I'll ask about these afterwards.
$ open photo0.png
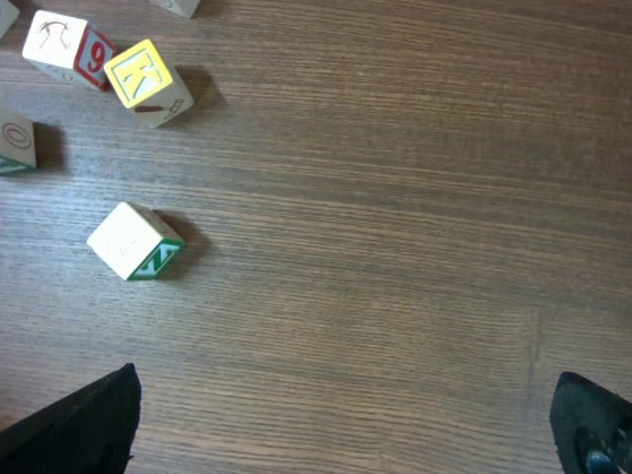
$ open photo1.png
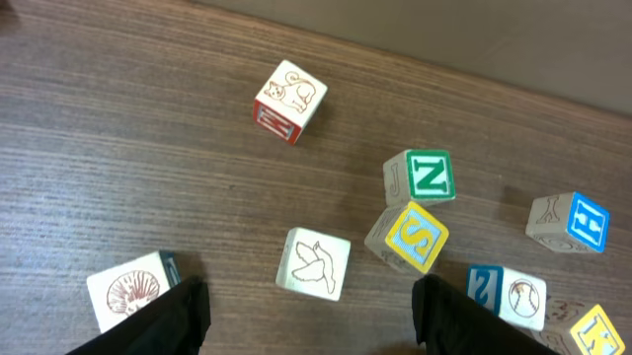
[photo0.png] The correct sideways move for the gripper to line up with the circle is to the left.
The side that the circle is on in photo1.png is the right.
